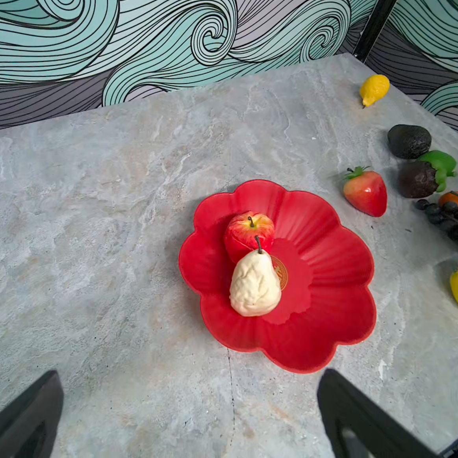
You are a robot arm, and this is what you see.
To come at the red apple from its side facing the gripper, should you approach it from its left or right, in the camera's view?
left
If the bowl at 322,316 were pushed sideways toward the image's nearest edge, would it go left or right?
right
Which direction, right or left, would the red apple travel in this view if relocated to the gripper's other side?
left
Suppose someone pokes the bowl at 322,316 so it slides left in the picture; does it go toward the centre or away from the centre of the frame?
toward the centre
